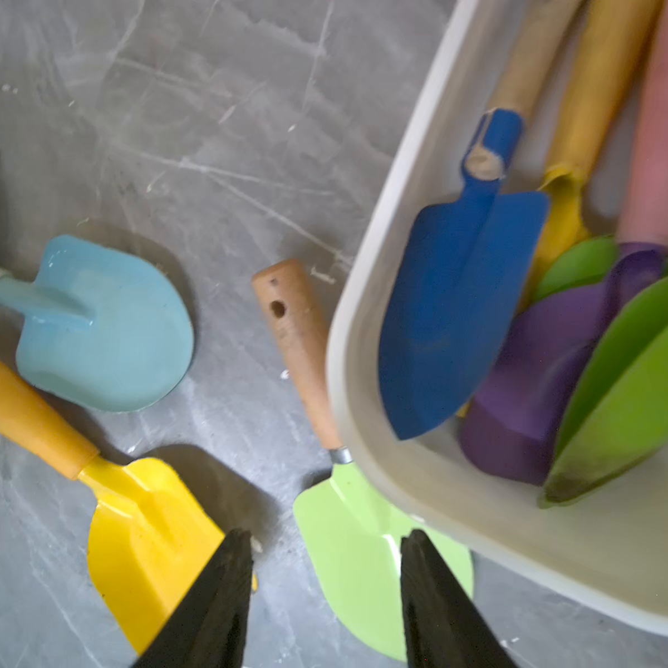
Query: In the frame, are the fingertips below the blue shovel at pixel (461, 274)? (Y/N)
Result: Y
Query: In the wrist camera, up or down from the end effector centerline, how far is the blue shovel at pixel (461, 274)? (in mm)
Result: up by 43mm
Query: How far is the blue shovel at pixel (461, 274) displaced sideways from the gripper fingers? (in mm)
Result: right by 53mm
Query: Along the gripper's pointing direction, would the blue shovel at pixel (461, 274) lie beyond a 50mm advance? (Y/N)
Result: Y
